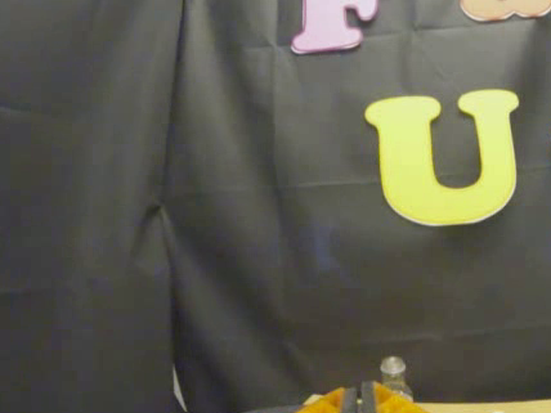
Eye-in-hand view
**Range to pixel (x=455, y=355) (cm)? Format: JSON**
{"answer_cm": 80.3}

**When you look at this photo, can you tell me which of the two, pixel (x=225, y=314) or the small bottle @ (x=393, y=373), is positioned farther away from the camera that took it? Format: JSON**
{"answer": "pixel (x=225, y=314)"}

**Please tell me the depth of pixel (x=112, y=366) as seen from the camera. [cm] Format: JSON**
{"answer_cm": 86.8}

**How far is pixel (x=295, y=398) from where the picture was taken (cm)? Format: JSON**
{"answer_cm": 97.0}

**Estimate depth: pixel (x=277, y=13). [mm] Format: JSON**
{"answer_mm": 1074}

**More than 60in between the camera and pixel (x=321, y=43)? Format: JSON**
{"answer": false}

